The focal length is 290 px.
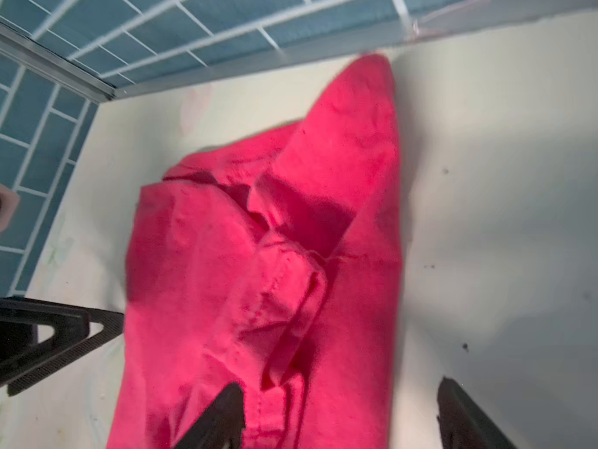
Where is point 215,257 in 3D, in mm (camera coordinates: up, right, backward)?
(-20, -50, -189)

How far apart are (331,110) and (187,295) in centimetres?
14.0

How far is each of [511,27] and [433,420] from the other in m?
0.161

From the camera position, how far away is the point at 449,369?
0.339 ft

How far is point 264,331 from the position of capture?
0.128m

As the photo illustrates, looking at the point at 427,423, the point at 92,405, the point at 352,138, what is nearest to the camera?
the point at 427,423

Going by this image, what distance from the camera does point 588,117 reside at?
0.095 metres

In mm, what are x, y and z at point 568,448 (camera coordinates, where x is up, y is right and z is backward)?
(-63, 82, -78)

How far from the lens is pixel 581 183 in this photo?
0.092 m

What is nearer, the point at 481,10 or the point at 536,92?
the point at 536,92

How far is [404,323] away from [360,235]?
0.128 feet

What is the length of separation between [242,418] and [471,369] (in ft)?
0.267

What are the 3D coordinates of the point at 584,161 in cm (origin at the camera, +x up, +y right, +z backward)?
(2.1, 10.3, -9.2)

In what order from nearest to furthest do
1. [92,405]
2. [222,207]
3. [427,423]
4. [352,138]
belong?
[427,423] → [352,138] → [222,207] → [92,405]

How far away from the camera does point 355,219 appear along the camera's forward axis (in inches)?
4.80

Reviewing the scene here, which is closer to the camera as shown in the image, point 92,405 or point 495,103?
point 495,103

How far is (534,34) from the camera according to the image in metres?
0.115

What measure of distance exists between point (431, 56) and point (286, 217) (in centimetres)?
10.8

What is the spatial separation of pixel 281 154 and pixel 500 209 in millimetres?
106

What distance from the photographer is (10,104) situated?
1.639 feet

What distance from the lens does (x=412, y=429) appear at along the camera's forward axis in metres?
0.107

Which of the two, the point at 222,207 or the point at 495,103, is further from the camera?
the point at 222,207

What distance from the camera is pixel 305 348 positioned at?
0.430 feet
